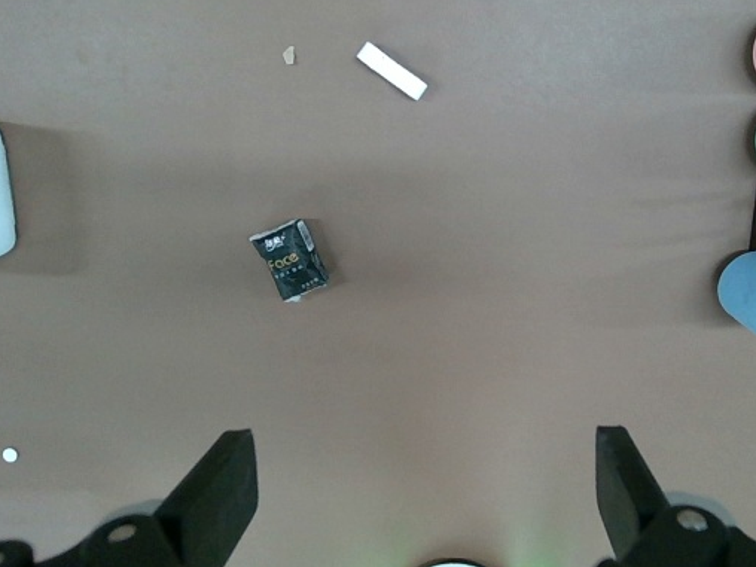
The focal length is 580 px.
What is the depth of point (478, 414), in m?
0.649
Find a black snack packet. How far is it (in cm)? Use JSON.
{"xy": [290, 261], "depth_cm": 57.5}
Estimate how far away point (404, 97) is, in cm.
57.2
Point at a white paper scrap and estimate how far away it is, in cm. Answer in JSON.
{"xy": [390, 70], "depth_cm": 55.2}
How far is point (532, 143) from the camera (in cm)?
58.0
